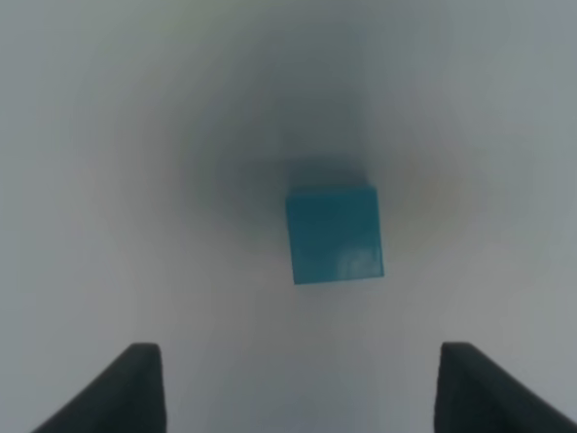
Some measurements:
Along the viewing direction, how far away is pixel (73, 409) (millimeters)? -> It's 91 mm away.
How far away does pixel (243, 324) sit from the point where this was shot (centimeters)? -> 28.4 cm, roughly.
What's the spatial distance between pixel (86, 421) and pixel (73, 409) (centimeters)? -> Straight line: 0.3 cm.
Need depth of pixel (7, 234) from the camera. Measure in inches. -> It's 11.1 in away.
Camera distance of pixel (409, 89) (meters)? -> Roughly 0.271 m from the viewpoint.
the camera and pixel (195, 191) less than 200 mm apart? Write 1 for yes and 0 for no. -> 0
